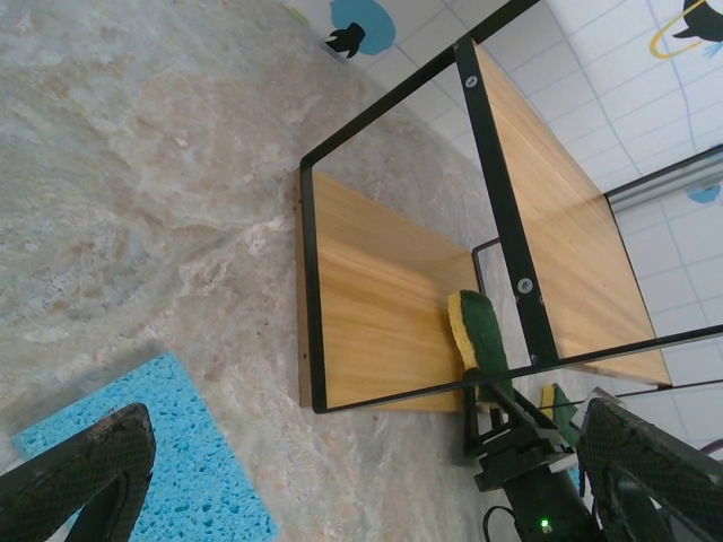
Relative to the camera, the surface at (368,313) sits at a depth of 14.7 in.
Along the camera's viewing axis, the surface at (287,193) is 14.3 in out.
Relative to the camera, the surface at (89,102) sits at a depth of 10.3 in.
Comparing the surface at (560,174) with the surface at (699,211), the object at greater depth is the surface at (699,211).
Between the surface at (27,120) and the surface at (209,53), the one that comes first in depth is the surface at (27,120).
The distance separating the surface at (560,174) and the surface at (27,120) is roughly 13.5 in.
